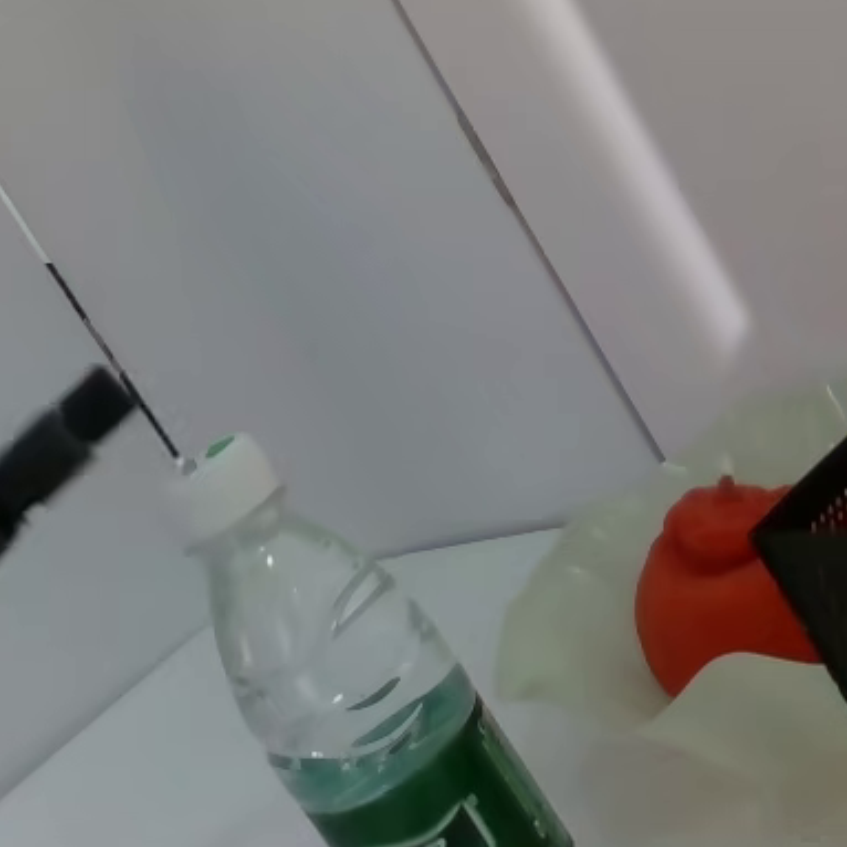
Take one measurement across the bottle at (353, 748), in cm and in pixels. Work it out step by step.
Physical size ≈ 5.8 cm
Endpoints: (289, 792), (466, 674)
Size in the image = √((466 − 289)² + (792 − 674)²) = 213 px
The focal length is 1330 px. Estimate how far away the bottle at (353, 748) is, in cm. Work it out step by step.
Depth = focal length × physical size / size in the image = 1330 × 5.8 / 213 = 36.2 cm
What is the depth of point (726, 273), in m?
0.549
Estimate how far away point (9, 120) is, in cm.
87.1
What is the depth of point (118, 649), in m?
0.951
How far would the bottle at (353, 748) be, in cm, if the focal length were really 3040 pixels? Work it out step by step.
Depth = focal length × physical size / size in the image = 3040 × 5.8 / 213 = 82.8 cm
